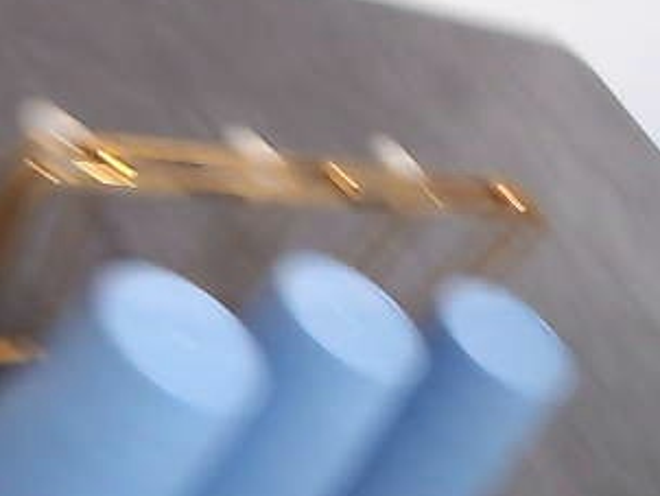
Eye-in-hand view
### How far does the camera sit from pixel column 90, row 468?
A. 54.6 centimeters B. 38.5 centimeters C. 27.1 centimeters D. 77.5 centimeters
C

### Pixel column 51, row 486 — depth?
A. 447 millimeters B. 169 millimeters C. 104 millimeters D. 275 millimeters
D

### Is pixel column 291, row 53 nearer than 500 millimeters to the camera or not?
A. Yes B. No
B

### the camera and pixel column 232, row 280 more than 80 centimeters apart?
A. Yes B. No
B

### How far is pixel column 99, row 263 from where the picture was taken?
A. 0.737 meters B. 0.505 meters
B

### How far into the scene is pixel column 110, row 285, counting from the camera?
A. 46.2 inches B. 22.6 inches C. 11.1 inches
C

